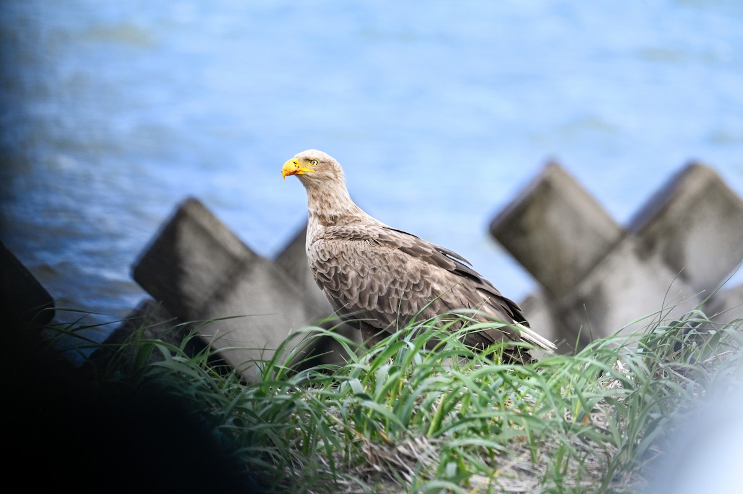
How far off is the concrete block at pixel 222,287 from point 391,315? Answer: approx. 0.62 metres
how far is it point 620,307 to point 82,392 Answer: approx. 2.14 metres
in the picture how much farther away the concrete block at pixel 222,287 is than point 571,371 Answer: approx. 0.85 metres
Depth reading at point 620,307? Answer: approx. 4.39 metres
How much distance separates the camera from point 82,392? Answer: approx. 3.19 metres
What's the distance from my viewpoint to point 391,315? Answer: approx. 4.00 metres
